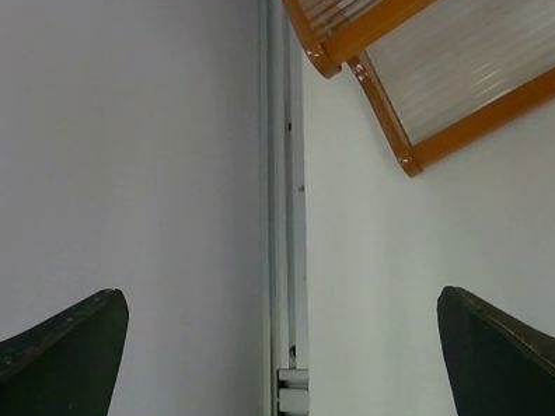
Prompt: Please report the distance between the lens and pixel [401, 255]. In centimetres, please.
Response: 47.4 cm.

Prompt: Out of pixel [387, 258] and pixel [35, 104], which one is the farther away?
Response: Pixel [387, 258].

Prompt: depth from camera for pixel [363, 390]
In centimetres, please.
Response: 46.7 cm.

Prompt: Depth of pixel [97, 175] from the viewer? In centimetres, please.
Response: 43.0 cm.

